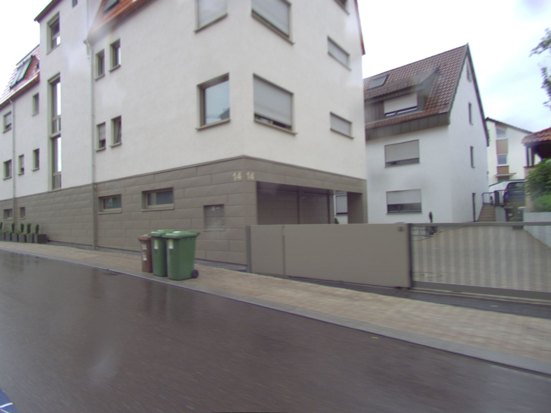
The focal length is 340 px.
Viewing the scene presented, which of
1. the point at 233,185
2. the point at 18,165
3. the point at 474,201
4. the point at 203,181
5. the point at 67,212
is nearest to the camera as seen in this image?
the point at 233,185

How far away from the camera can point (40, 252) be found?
1294cm

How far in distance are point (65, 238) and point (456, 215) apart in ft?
65.6

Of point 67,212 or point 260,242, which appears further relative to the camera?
point 67,212

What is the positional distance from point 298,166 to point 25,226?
1484 cm

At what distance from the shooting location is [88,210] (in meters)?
13.7

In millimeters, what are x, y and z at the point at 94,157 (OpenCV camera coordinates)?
(-7303, -1941, 13378)

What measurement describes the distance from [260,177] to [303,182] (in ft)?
7.47

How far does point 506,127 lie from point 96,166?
40.9m

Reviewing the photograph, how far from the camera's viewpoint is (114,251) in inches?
492

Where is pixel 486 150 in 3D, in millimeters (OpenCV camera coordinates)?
(15165, -3930, 26042)

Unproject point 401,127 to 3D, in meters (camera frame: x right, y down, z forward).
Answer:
(7.43, -4.53, 20.98)

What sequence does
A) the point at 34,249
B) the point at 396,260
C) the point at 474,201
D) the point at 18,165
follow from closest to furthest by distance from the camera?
the point at 396,260 < the point at 34,249 < the point at 18,165 < the point at 474,201

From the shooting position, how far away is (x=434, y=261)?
6397 millimetres

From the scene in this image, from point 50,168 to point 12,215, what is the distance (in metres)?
5.29

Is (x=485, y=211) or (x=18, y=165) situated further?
(x=485, y=211)

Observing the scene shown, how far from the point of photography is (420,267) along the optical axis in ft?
20.9

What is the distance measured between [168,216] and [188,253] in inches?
135

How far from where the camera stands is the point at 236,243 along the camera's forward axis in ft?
29.3

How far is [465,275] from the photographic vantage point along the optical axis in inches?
316

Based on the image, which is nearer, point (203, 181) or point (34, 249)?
point (203, 181)

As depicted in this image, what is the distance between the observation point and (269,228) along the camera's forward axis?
831 centimetres

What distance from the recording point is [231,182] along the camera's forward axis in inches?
356
